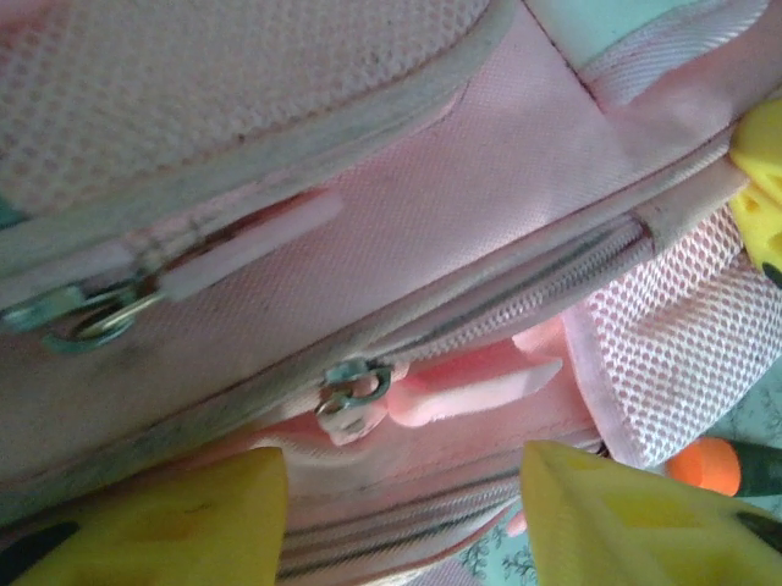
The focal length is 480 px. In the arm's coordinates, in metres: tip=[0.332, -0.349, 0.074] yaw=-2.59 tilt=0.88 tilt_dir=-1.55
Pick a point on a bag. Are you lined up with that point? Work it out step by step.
Bag: pixel (489, 208)
Where the gripper would land if lowered straight down: (370, 463)
Offset right in the image ≈ 0.004 m
Offset up in the image ≈ 0.047 m
Image right, in the arm's axes = (cos(yaw), sin(yaw)) = (cos(-2.59), sin(-2.59)) = (-0.852, -0.524)
Image up, in the arm's axes = (-sin(yaw), cos(yaw)) = (0.524, -0.852)
Move = offset right · image right + offset up · image up = 0.004 · (-0.852, -0.524) + 0.047 · (0.524, -0.852) = (0.021, -0.042) m
Goal = tip + move = (0.332, -0.349) + (0.021, -0.042) = (0.353, -0.391) m
Distance to move = √(0.021² + (-0.042)²) = 0.047 m
Lined up (within 0.02 m)? 0.047 ≥ 0.02, so no
